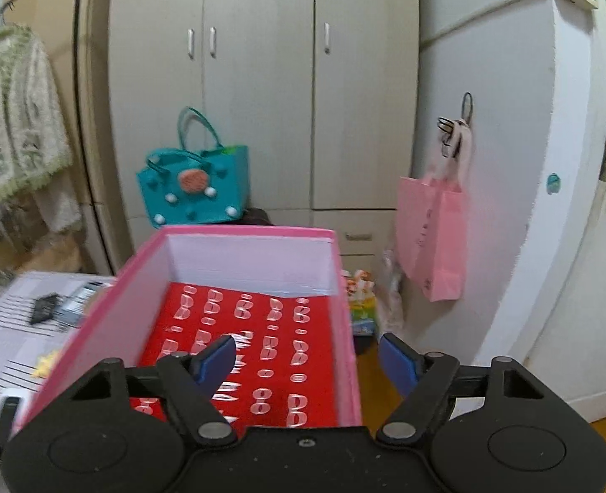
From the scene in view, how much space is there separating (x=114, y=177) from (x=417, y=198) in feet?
4.12

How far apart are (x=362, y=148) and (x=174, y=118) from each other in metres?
0.66

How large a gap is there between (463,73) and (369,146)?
0.44 metres

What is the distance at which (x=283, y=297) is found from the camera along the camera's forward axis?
38.6cm

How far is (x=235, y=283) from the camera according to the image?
15.85 inches

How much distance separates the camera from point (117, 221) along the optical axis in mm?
1265

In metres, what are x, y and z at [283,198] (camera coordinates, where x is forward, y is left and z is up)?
(1.125, 0.072, 0.172)

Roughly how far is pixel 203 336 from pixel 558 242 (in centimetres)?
62.7

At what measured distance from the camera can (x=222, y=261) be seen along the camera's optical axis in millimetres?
391

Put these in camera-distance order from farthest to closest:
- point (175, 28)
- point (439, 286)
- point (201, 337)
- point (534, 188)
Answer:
point (175, 28) → point (439, 286) → point (534, 188) → point (201, 337)

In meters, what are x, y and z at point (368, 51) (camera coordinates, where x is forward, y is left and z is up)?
(0.890, -0.218, 0.662)

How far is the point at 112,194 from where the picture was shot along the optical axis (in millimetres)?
1217

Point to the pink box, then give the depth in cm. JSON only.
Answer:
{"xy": [243, 315], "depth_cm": 35.5}

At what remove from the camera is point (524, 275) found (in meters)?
0.50

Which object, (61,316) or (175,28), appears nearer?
(61,316)

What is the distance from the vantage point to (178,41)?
2.696 feet

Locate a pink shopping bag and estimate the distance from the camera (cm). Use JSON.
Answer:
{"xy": [431, 235], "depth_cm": 73.7}

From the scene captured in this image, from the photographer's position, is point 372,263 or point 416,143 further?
point 372,263

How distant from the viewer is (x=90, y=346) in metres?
0.20
